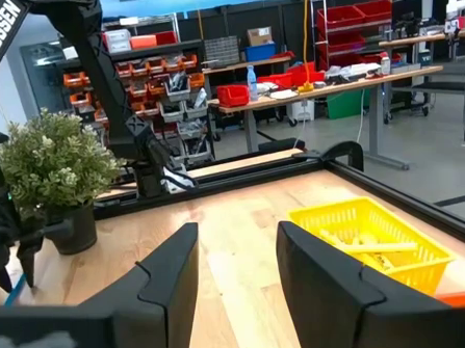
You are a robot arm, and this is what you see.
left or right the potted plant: left
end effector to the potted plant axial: 342 millimeters
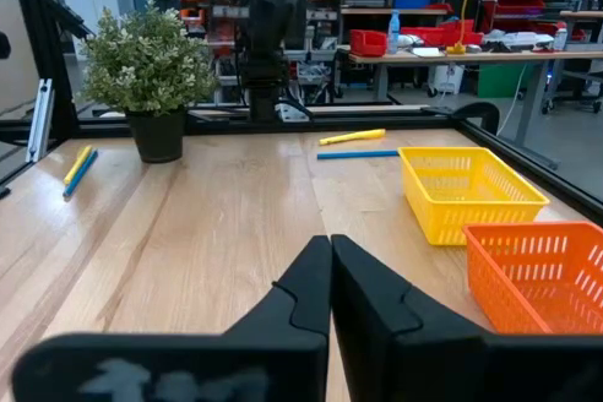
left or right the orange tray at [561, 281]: right
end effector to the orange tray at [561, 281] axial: 189 millimeters
